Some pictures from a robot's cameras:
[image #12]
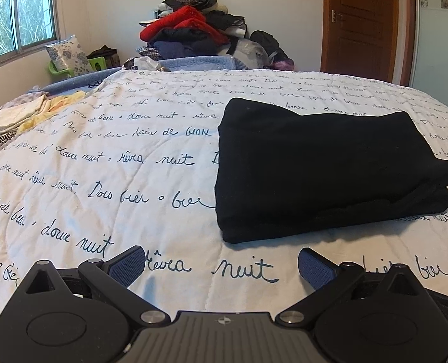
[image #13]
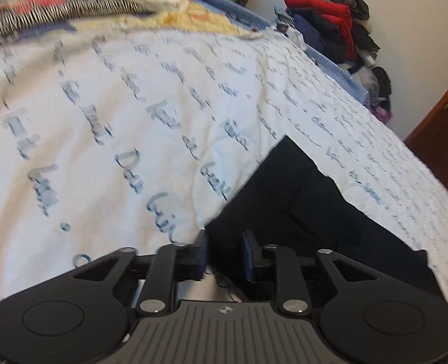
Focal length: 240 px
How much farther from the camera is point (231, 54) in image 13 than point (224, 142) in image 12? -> 5.6 in
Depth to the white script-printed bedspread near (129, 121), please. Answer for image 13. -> approximately 8.4 in
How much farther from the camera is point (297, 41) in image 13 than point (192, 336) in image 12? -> 32.5 in
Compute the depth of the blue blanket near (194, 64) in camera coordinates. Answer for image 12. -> approximately 38.8 in
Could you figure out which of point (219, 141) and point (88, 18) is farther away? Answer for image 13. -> point (88, 18)
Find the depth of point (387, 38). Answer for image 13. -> approximately 64.9 in
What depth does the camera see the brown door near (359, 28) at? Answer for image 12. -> approximately 69.8 in
